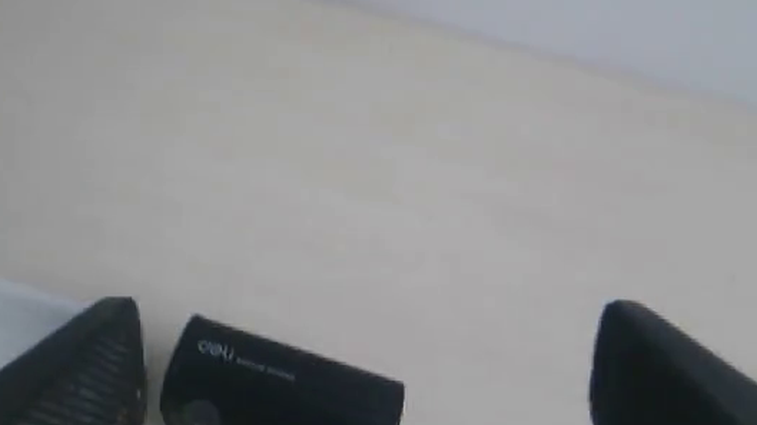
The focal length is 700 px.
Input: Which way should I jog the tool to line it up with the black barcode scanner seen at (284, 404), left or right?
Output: left
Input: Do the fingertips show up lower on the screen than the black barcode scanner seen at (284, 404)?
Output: no
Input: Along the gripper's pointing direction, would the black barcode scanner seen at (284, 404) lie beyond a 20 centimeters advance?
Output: no
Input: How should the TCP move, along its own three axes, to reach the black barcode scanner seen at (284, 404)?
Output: 3.0 centimeters to the left; 11.1 centimeters down; 11.8 centimeters forward
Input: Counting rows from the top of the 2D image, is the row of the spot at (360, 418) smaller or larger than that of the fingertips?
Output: larger
